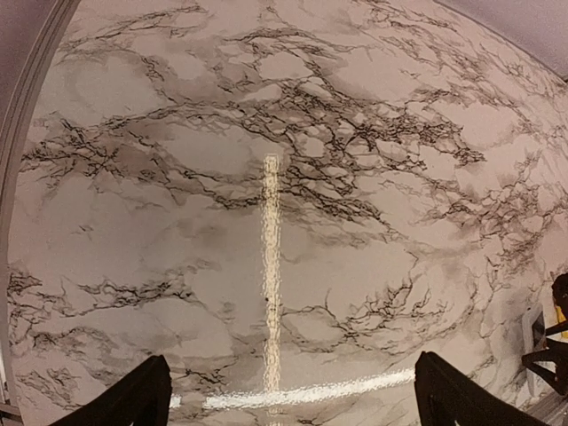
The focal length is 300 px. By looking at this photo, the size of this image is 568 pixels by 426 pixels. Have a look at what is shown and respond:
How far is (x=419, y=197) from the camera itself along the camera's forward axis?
0.30 m

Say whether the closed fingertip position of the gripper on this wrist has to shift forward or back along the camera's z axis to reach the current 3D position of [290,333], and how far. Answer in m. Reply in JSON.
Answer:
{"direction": "forward", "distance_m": 0.152}

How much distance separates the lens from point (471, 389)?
62mm

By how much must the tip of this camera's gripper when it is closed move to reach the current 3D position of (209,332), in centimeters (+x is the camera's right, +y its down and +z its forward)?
(-6.6, 4.0, 13.6)

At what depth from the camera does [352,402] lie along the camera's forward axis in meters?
0.24

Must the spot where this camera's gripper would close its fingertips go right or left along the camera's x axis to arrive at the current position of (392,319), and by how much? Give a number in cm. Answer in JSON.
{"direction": "right", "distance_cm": 9.9}

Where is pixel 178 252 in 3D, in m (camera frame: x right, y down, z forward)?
(-0.091, 0.027, 0.235)

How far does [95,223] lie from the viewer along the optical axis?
0.723 feet

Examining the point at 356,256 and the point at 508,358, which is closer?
the point at 356,256

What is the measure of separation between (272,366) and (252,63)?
0.960 ft

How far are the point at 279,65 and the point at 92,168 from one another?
0.698ft

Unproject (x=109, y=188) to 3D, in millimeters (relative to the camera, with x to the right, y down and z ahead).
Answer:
(-157, -27, 229)

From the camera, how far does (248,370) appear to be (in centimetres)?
23.0

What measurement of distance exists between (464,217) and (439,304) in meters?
0.11

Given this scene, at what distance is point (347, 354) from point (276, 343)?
6.8cm

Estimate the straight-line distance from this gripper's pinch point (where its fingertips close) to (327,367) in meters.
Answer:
0.18

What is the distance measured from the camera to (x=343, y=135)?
0.29 m

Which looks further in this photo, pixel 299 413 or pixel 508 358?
pixel 508 358

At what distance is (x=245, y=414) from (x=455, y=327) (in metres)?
0.24

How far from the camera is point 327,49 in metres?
0.31

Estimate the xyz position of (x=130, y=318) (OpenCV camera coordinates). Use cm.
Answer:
(-13.1, 8.1, 21.5)

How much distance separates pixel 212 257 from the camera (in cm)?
24.1

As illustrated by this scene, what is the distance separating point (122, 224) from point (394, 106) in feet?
1.01

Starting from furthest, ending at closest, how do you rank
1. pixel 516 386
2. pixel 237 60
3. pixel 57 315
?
pixel 516 386
pixel 237 60
pixel 57 315

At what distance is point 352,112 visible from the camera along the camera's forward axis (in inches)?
11.85

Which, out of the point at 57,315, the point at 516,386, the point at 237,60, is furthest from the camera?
the point at 516,386

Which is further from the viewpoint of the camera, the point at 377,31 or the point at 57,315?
the point at 377,31
